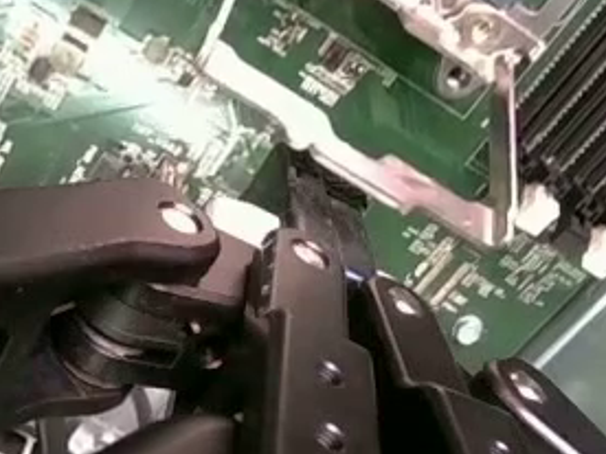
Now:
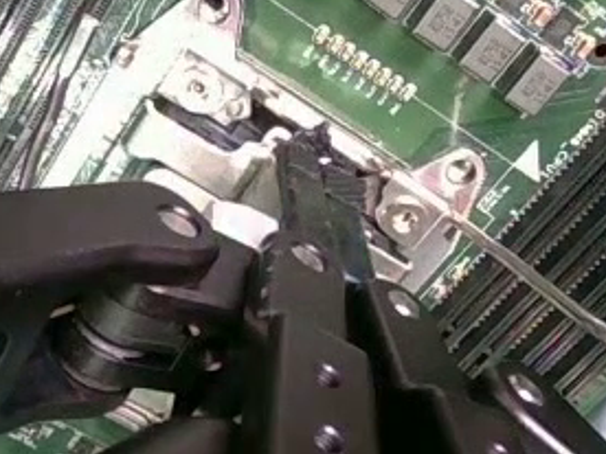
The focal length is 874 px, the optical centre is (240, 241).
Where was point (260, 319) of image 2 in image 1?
on the gripper
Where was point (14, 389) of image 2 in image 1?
on the gripper
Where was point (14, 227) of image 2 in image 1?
on the gripper
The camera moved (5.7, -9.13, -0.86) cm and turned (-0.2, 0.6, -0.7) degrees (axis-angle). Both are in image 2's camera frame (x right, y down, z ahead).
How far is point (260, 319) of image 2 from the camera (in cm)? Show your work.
In image 1: it moves with the camera, so can't triangulate
Depth by eye ~ 10.7 cm
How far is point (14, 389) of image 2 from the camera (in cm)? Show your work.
In image 1: it moves with the camera, so can't triangulate
Depth by eye ~ 10.4 cm
